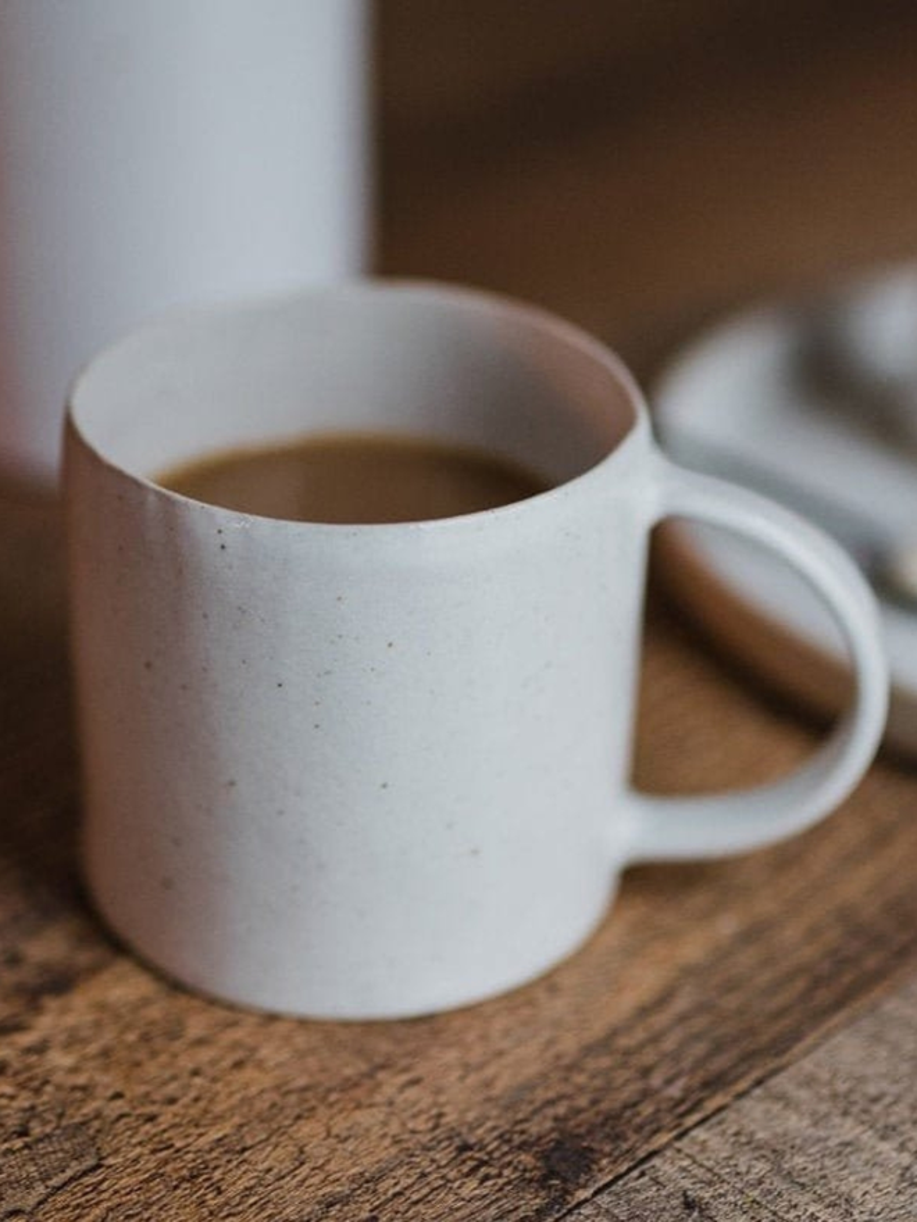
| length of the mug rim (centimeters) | 8.6 |
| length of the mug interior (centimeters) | 8.6 |
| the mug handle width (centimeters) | 3.9 |
